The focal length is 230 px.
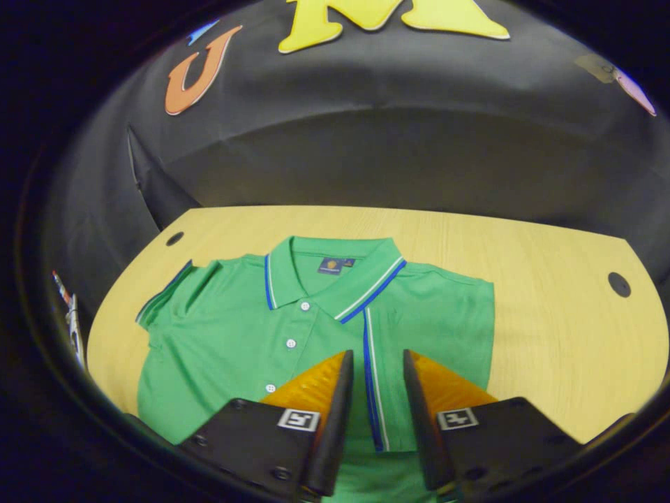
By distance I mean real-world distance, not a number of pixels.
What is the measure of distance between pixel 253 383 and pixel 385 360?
12.4 cm

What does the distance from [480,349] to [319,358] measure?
14.1cm

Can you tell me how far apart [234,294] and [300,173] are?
24.7cm

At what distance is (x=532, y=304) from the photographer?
16.0 cm

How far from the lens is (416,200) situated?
32.9 cm

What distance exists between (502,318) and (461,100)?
294mm

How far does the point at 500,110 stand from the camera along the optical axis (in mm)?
165

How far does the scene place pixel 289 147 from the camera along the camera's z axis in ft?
1.087

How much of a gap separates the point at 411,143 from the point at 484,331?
27.5 cm

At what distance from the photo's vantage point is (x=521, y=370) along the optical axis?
4.49 inches

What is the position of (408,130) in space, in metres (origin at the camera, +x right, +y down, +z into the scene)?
(0.090, -0.185, 0.247)

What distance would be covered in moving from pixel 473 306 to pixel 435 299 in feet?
0.131

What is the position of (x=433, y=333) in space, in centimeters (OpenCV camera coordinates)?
(8.5, 8.3, 17.1)

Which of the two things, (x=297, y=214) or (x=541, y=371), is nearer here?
(x=541, y=371)

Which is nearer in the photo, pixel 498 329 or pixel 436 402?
pixel 436 402

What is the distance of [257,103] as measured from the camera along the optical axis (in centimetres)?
28.4

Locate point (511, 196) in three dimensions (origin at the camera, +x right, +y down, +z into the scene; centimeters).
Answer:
(25.9, -9.9, 25.0)

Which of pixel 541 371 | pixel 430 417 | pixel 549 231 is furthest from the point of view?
pixel 549 231

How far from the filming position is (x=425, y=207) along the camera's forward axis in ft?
1.089

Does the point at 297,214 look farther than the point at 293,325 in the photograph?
Yes

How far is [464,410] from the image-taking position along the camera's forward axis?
5.4cm

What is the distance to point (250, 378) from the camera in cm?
16.6

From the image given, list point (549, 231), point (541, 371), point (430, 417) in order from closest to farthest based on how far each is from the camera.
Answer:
point (430, 417) < point (541, 371) < point (549, 231)
